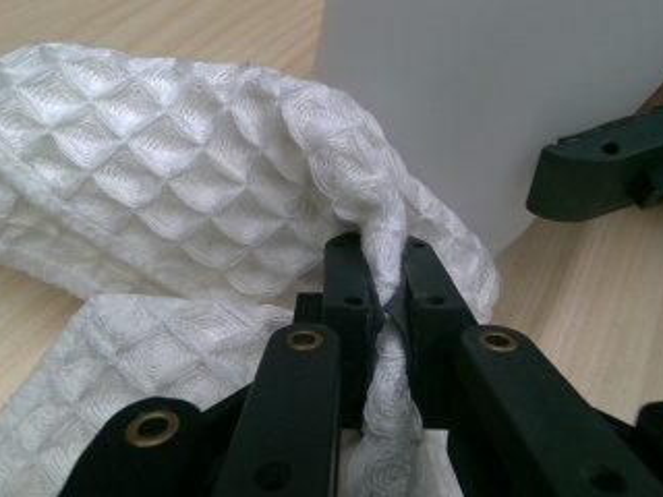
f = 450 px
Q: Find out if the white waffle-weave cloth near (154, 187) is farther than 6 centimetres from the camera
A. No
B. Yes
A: B
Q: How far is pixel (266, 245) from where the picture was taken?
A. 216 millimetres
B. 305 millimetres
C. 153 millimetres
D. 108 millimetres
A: D
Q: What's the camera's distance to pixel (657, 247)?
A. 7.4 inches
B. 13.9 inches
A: A
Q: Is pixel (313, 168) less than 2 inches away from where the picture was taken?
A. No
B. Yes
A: A
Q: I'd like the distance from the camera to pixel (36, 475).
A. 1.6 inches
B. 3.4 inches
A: B
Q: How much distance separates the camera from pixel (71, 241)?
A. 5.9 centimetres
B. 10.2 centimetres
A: B
